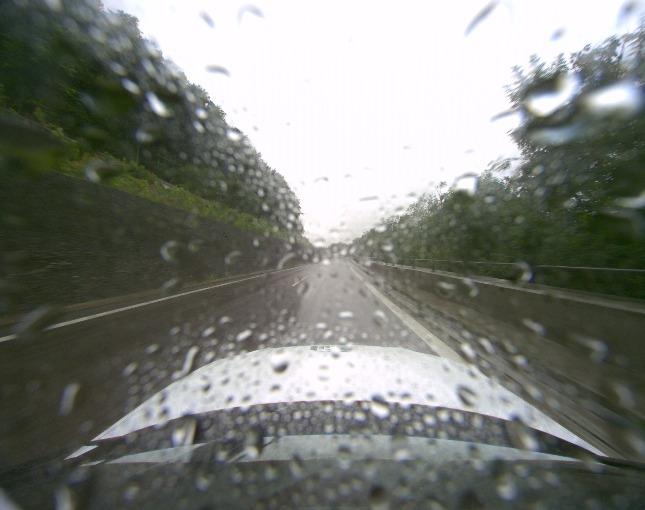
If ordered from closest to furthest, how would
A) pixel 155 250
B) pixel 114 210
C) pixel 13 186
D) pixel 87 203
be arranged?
pixel 13 186
pixel 87 203
pixel 114 210
pixel 155 250

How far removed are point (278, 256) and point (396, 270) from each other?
22855 millimetres

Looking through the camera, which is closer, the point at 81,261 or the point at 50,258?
the point at 50,258

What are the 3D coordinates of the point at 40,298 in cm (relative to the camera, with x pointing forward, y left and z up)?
(647, 768, -118)

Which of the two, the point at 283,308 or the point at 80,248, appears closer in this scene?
the point at 283,308

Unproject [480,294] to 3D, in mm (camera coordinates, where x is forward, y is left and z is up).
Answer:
(5416, -3442, -897)

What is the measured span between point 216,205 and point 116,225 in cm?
2426

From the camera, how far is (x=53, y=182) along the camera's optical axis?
794cm

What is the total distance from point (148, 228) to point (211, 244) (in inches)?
222

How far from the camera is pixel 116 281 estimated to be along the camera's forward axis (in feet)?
28.7

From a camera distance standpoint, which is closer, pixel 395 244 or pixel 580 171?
pixel 580 171

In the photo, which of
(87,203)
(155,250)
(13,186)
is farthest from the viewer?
(155,250)

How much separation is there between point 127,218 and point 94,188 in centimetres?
153

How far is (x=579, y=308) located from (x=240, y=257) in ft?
68.0

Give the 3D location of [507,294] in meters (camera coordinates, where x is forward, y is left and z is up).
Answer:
(4.54, -3.40, -0.75)

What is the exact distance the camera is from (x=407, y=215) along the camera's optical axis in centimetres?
6499

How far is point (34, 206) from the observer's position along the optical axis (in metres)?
7.06

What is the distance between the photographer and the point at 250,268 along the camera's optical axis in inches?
852

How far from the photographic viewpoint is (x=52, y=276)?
688 centimetres

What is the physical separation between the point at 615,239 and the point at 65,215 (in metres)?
18.8

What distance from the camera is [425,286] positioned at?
869 cm

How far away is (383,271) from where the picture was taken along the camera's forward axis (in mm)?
16901

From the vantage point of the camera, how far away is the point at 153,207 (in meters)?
12.2
